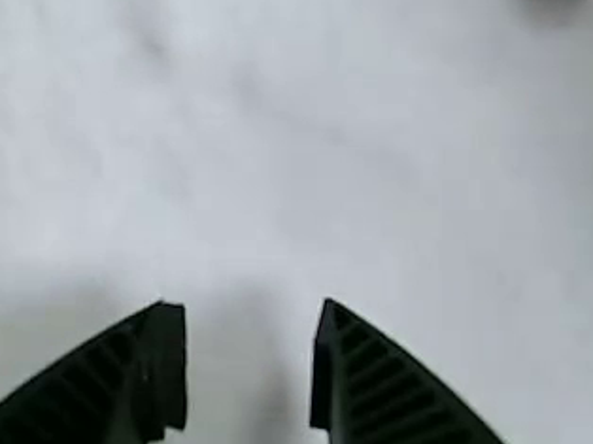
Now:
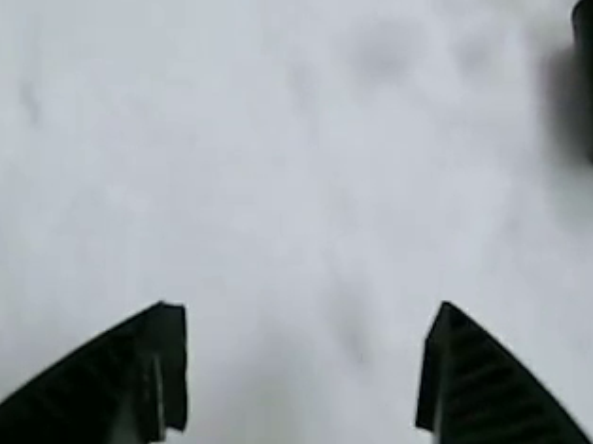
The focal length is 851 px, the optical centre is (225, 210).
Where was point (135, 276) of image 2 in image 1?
out of view
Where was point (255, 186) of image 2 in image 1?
out of view
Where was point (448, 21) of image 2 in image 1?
out of view
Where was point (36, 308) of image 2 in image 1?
out of view
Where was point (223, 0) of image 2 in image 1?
out of view
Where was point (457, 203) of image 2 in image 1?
out of view
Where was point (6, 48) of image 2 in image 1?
out of view
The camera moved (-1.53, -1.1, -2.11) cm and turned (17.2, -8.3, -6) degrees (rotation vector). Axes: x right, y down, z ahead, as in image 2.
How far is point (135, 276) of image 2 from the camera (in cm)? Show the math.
Same point in image 1: out of view, so can't triangulate
Estimated depth ≈ 19.0 cm
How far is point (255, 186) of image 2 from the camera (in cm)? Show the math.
Same point in image 1: out of view, so can't triangulate
Estimated depth ≈ 19.0 cm
